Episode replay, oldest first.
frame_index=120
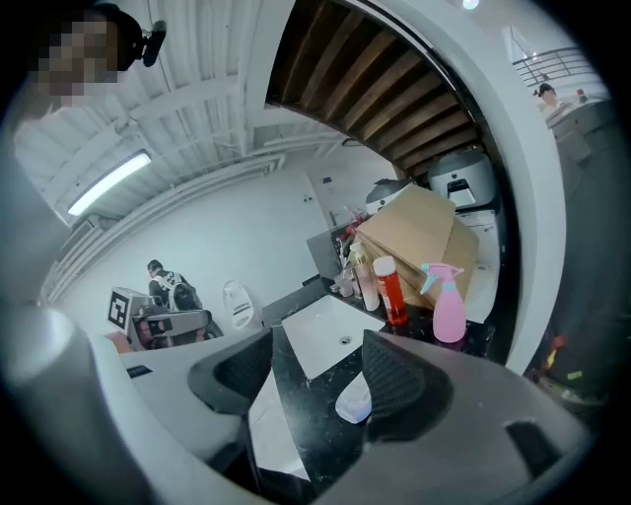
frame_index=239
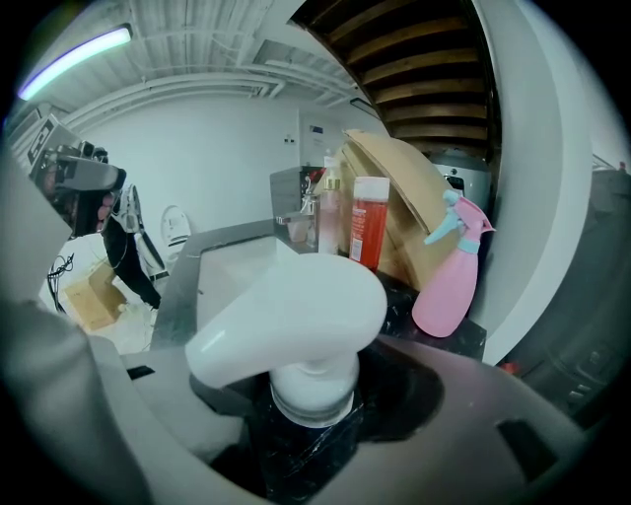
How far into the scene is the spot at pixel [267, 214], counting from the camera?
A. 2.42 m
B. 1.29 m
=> A. 2.42 m
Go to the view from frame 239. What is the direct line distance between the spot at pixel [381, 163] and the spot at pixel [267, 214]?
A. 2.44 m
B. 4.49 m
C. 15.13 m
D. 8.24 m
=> A. 2.44 m
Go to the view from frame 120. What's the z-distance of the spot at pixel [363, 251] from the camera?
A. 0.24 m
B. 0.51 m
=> B. 0.51 m
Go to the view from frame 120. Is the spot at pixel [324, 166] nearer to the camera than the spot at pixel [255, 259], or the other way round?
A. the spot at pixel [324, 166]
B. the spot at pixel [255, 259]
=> B. the spot at pixel [255, 259]
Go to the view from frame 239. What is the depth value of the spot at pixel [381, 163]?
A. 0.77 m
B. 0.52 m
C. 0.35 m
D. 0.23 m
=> D. 0.23 m
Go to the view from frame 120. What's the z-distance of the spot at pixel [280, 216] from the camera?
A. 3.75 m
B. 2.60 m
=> B. 2.60 m
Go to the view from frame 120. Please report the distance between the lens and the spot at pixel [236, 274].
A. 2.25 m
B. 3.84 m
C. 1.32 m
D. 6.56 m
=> A. 2.25 m
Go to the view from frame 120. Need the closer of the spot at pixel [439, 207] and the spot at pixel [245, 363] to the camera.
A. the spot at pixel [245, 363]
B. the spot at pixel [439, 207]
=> A. the spot at pixel [245, 363]
